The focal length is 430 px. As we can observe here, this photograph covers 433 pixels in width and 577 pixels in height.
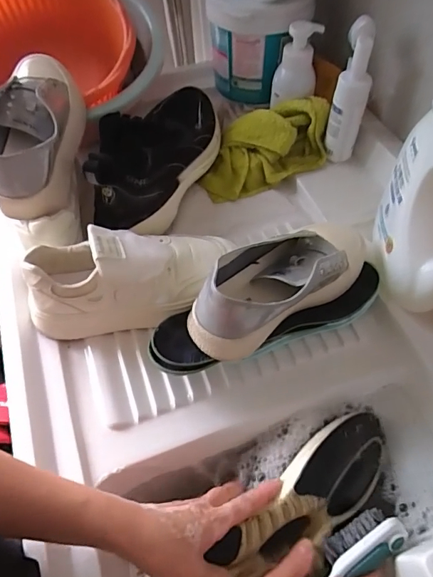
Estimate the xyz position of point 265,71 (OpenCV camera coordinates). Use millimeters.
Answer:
(82, -359, 713)

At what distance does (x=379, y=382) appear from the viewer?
53.0 cm

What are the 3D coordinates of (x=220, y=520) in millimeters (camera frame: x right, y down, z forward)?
(4, 217, 404)

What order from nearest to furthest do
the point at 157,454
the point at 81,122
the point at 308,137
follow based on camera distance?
the point at 157,454
the point at 81,122
the point at 308,137

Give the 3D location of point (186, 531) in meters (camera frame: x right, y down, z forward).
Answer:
(-0.027, 0.214, 0.380)

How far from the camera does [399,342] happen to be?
532 millimetres

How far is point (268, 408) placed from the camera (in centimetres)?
49.4

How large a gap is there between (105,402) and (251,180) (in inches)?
16.37

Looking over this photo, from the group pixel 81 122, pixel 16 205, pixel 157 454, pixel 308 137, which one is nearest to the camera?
pixel 157 454

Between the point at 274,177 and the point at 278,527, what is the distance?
490 millimetres

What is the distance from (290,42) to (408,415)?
0.56 m

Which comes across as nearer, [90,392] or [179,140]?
[90,392]

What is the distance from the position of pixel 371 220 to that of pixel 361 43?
233 mm

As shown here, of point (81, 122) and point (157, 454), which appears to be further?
point (81, 122)

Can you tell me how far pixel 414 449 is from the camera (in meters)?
0.50

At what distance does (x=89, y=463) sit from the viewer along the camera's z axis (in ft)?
1.48

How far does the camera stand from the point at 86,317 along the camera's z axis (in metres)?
0.51

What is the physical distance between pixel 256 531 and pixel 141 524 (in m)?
0.13

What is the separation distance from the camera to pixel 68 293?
474 mm

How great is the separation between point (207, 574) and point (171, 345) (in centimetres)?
21.7

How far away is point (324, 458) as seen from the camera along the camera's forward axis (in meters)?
0.46

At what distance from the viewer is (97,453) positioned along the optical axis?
45.7cm

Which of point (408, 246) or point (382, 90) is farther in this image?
point (382, 90)
